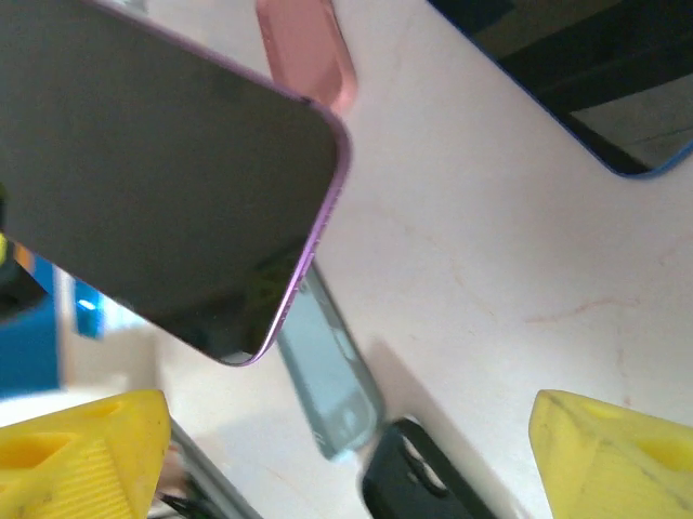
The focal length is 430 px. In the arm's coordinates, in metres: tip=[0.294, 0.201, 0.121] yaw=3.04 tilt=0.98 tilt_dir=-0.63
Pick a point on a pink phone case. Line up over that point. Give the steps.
Pink phone case: at (309, 58)
Where the gripper would land: (577, 343)
Gap right in the picture ≈ -0.184 m
Gap up in the picture ≈ 0.167 m
Picture right, in the arm's axes = (cos(yaw), sin(yaw)) = (cos(3.04), sin(3.04)) = (-0.995, 0.101)
Picture up, in the arm's axes = (-sin(yaw), cos(yaw)) = (-0.101, -0.995)
Move = gap right × picture right + gap up × picture up = -0.184 × (-0.995, 0.101) + 0.167 × (-0.101, -0.995) = (0.166, -0.185) m
Goal = tip + move = (0.294, 0.201) + (0.166, -0.185) = (0.460, 0.016) m
Distance to move = √(0.166² + (-0.185)²) = 0.249 m
Already lined up (within 0.02 m)? 0.249 ≥ 0.02, so no
